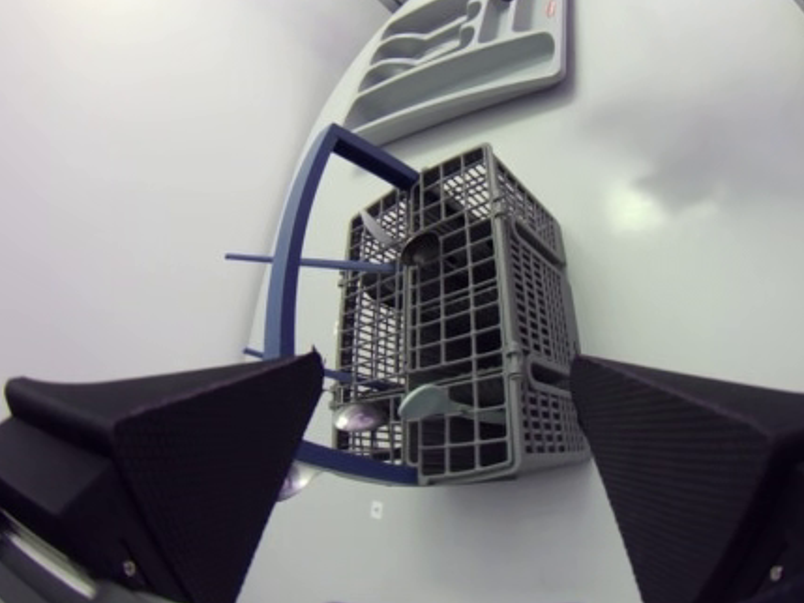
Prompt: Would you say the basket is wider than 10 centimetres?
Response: Yes.

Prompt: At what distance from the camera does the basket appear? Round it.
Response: About 26 centimetres.

